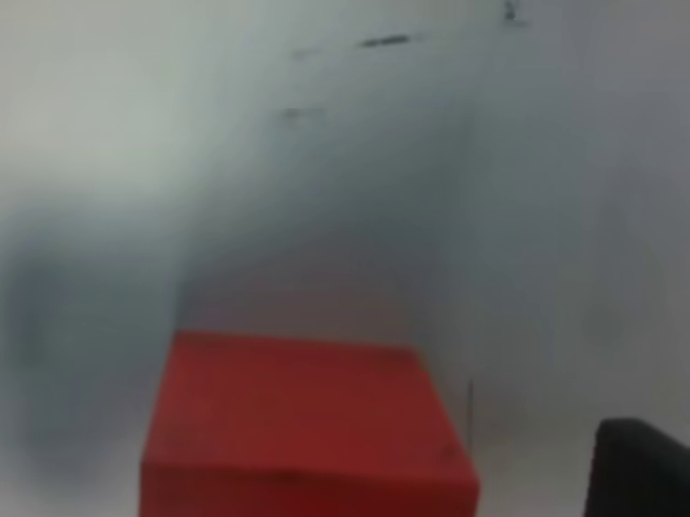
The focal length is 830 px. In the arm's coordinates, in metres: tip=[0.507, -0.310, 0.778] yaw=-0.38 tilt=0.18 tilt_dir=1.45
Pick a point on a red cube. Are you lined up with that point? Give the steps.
Red cube: pixel (305, 458)
Spot straight below the gripper: (270, 469)
Error right in the picture ≈ 0.004 m
Error up in the picture ≈ 0.009 m
Picture right, in the arm's axes = (cos(yaw), sin(yaw)) = (cos(-0.38), sin(-0.38)) = (0.929, -0.371)
Picture up, in the arm's axes = (-sin(yaw), cos(yaw)) = (0.371, 0.929)
Move = error right × picture right + error up × picture up = 0.004 × (0.929, -0.371) + 0.009 × (0.371, 0.929) = (0.007, 0.007) m
Target = tip + move = (0.507, -0.310) + (0.007, 0.007) = (0.514, -0.303) m
Length of the move = √(0.007² + 0.007²) = 0.010 m
Lined up (within 0.02 m)? 0.010 < 0.02, so yes
